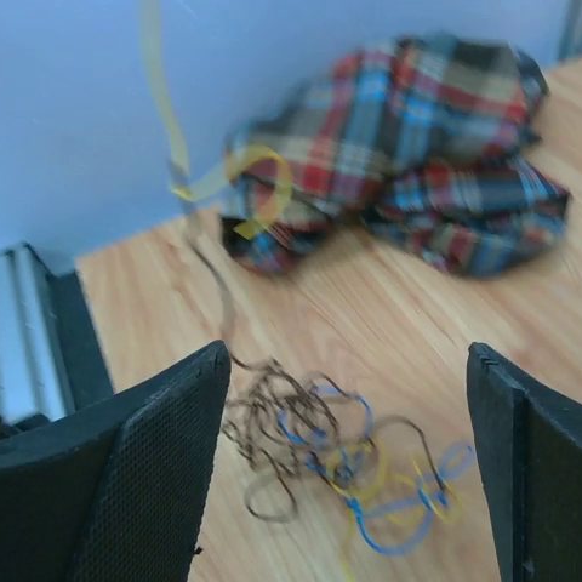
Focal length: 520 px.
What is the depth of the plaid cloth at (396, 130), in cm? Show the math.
Actual span: about 18.5 cm
Edge pixels: (394, 242), (398, 38)
Span in pixels = sqrt((398 - 394)^2 + (242 - 38)^2) = 204 px
Distance from the camera = focal length * actual span / span in pixels = 520 * 18.5 / 204 = 47.2 cm
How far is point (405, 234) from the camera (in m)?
0.477
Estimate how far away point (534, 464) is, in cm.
9.0
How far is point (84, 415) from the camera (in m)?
0.093
